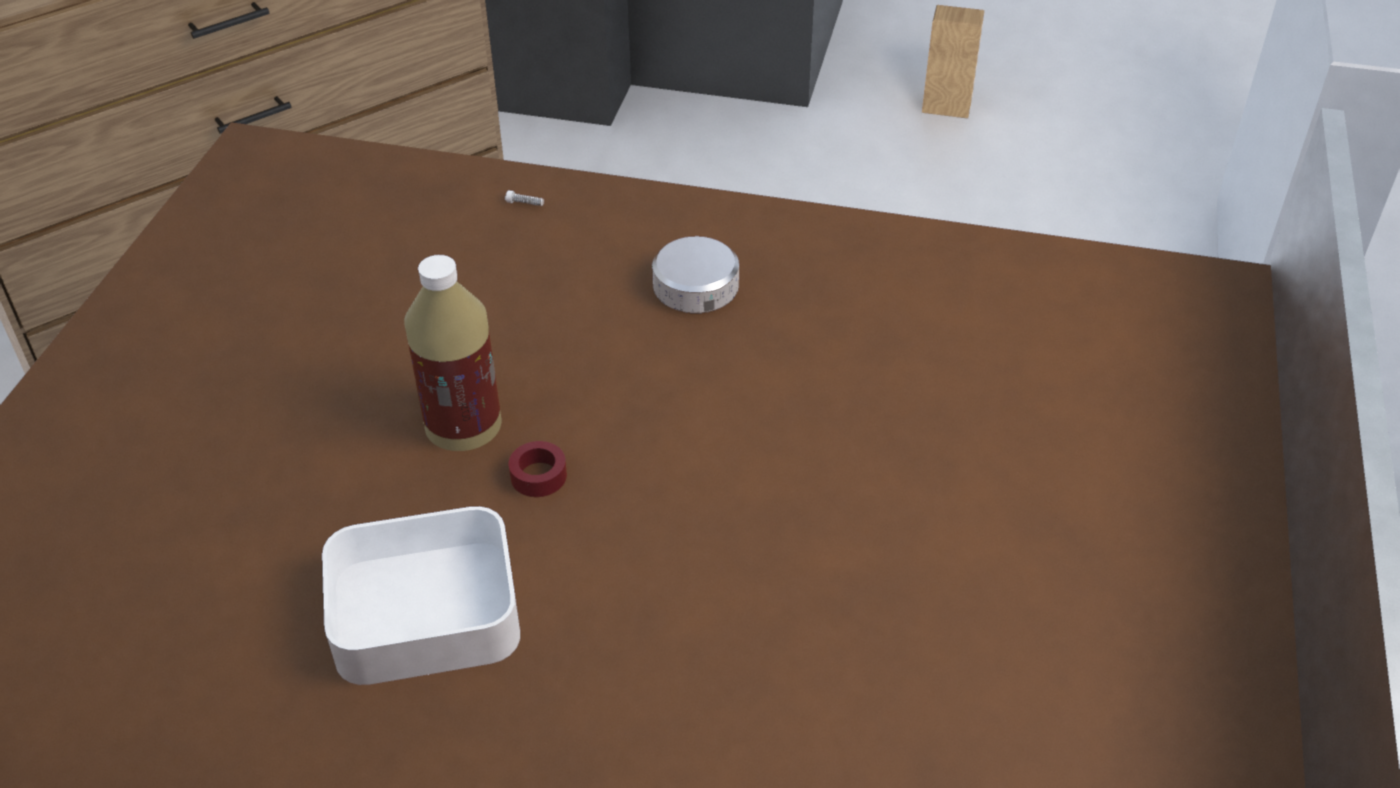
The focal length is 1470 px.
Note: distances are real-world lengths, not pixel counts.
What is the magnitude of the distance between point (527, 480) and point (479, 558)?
0.270 feet

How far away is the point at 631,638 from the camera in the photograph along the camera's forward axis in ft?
3.814

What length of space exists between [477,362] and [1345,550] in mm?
696

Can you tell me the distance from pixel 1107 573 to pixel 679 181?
6.756 feet

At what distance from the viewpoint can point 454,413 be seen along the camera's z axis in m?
1.276

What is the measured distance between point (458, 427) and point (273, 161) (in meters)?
0.515

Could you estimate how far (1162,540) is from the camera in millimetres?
1232

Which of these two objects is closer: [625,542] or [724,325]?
[625,542]

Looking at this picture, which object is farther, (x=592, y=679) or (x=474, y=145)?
(x=474, y=145)

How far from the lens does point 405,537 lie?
1.206 m

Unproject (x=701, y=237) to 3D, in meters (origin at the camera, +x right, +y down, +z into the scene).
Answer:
(0.002, -0.157, 1.471)

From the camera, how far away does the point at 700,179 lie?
3144 millimetres

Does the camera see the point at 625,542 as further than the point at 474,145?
No

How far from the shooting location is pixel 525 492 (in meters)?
1.268

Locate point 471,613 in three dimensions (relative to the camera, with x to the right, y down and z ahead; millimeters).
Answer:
(-183, 176, 1177)

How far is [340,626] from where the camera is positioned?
3.834ft

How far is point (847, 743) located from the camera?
3.586 ft
